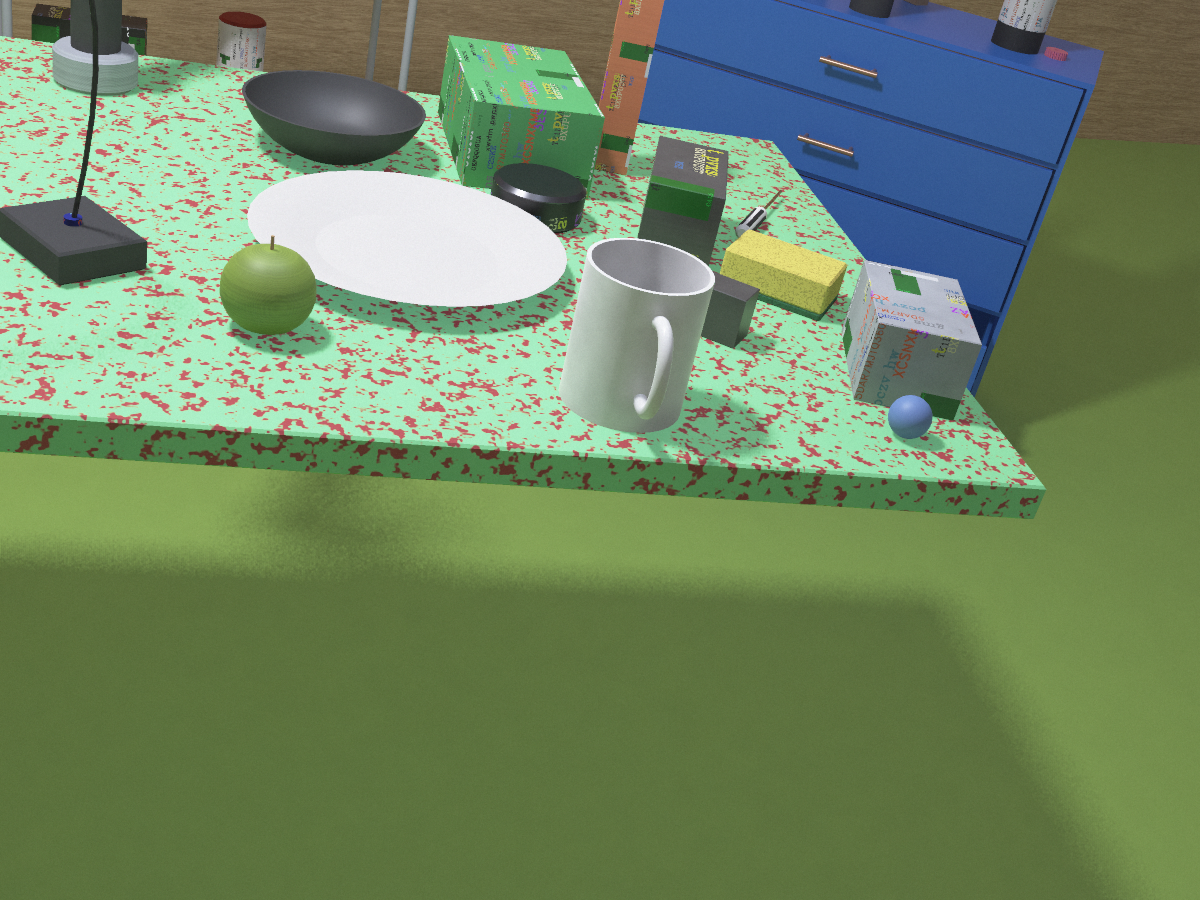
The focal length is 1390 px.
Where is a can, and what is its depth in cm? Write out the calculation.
Pixel: (542, 194)
Edges: (502, 167), (581, 215)
Span in the image = √((581 − 502)² + (215 − 167)²) = 92 px
Actual span ≈ 8.5 cm
Distance from the camera = focal length × actual span ÷ span in the image = 1390 × 8.5 ÷ 92 = 128.4 cm
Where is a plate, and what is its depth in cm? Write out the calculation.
Pixel: (409, 238)
Edges: (247, 214), (566, 263)
Span in the image = √((566 − 247)² + (263 − 214)²) = 323 px
Actual span ≈ 25.6 cm
Distance from the camera = focal length × actual span ÷ span in the image = 1390 × 25.6 ÷ 323 = 110.2 cm
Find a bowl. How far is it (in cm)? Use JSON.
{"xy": [332, 112], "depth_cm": 134.6}
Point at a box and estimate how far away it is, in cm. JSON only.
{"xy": [909, 338], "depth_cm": 104.5}
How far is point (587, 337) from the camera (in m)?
0.944
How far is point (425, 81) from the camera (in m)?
3.910
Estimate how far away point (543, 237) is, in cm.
117.8
